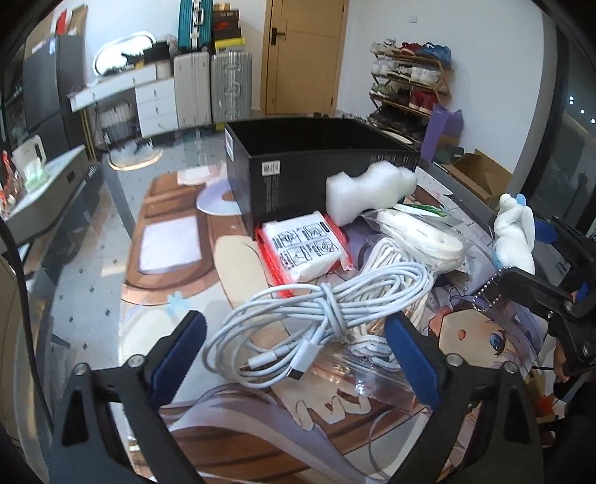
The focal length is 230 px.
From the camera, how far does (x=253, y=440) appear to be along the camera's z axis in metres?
0.086

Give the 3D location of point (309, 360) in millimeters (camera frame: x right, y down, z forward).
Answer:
(6, 54, 100)

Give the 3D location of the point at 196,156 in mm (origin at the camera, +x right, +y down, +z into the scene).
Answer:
(-687, -622, 1375)

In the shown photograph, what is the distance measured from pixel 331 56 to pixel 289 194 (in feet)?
9.201

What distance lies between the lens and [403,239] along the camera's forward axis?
0.499 ft

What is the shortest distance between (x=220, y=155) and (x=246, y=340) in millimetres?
1513

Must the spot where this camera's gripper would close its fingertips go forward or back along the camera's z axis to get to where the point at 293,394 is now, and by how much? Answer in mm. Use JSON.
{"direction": "back", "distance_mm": 23}

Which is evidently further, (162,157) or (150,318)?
(162,157)

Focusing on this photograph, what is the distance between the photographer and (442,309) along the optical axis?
0.502 ft

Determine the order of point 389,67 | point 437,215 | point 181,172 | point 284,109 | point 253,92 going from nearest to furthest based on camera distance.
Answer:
1. point 437,215
2. point 181,172
3. point 389,67
4. point 253,92
5. point 284,109

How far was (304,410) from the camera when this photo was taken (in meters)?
0.101

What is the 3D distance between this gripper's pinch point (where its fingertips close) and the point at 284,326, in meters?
0.019

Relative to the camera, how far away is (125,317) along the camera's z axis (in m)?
0.125

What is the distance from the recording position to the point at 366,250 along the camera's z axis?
19.4 cm

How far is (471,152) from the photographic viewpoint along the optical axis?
3.793ft

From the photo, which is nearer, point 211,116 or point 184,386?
point 184,386

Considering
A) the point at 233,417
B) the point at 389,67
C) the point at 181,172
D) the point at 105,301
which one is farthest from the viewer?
the point at 389,67

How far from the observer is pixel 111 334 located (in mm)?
492

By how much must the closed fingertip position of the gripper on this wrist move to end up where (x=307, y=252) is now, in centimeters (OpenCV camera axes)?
(0.7, -3.1, 2.3)

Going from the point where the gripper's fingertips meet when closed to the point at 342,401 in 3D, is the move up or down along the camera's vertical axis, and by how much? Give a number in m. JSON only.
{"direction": "down", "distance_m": 0.051}

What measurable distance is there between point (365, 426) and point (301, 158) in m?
0.177

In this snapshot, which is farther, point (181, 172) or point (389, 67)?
point (389, 67)

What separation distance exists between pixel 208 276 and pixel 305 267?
73 millimetres

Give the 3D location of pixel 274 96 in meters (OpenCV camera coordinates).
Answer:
(-0.251, -1.659, 2.120)

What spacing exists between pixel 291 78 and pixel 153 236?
260.2cm

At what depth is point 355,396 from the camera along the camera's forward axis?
107 millimetres

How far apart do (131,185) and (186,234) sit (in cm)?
130.3
